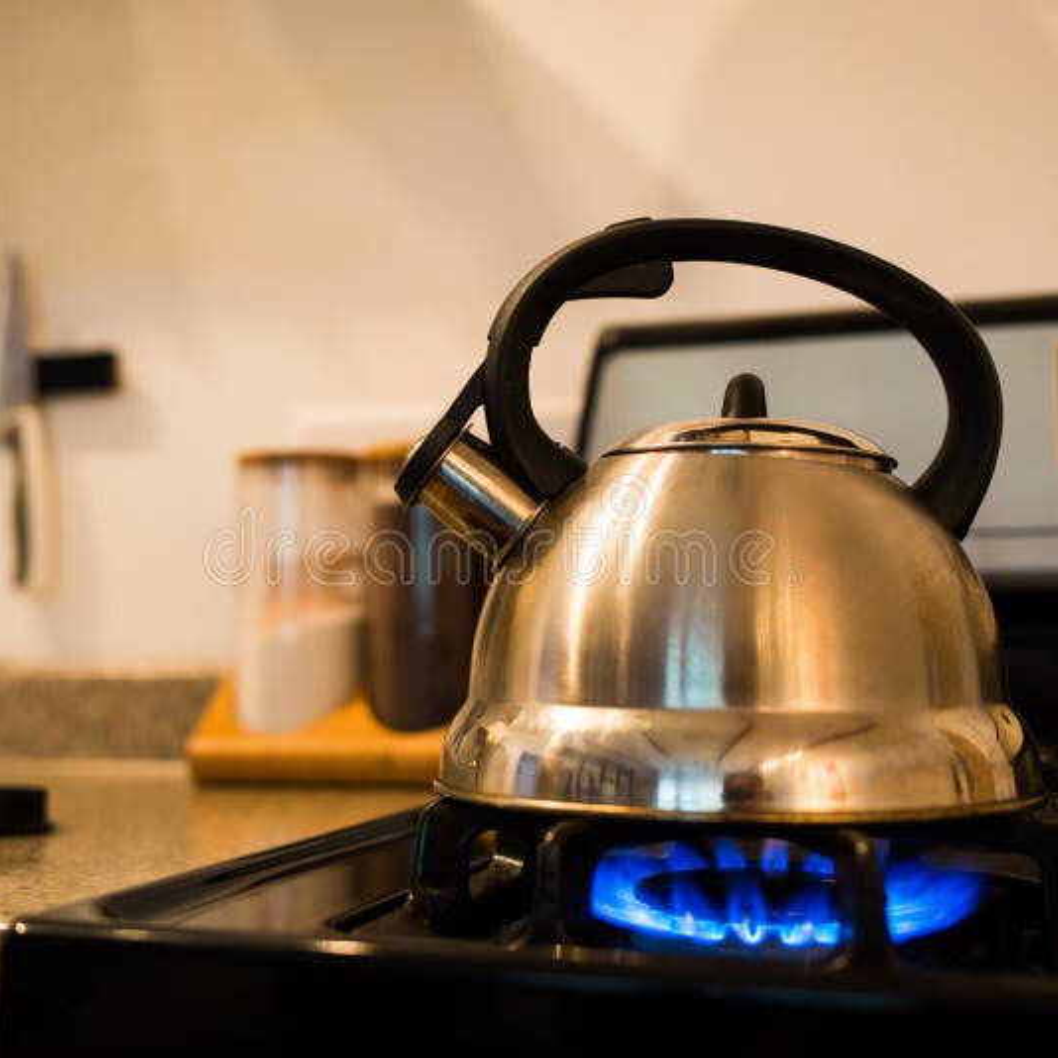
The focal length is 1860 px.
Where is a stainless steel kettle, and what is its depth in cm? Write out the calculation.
Location: (724, 577)
Endpoints: (462, 393), (1033, 797)
Apparent size = sqrt((1033 - 462)^2 + (797 - 393)^2) = 699 px
True size ≈ 26.4 cm
Distance from the camera = focal length * true size / apparent size = 1860 * 26.4 / 699 = 70.2 cm
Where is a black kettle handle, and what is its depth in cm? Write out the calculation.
Location: (759, 250)
Endpoints: (494, 321), (997, 373)
Apparent size = sqrt((997 - 494)^2 + (373 - 321)^2) = 506 px
True size ≈ 20.4 cm
Distance from the camera = focal length * true size / apparent size = 1860 * 20.4 / 506 = 75.0 cm
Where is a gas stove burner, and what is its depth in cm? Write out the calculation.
Location: (765, 894)
Endpoints: (591, 890), (979, 902)
Apparent size = sqrt((979 - 591)^2 + (902 - 890)^2) = 388 px
True size ≈ 14.0 cm
Distance from the camera = focal length * true size / apparent size = 1860 * 14.0 / 388 = 67.1 cm
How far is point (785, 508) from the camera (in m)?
0.707
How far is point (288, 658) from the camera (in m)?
1.168
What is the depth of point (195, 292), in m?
1.367
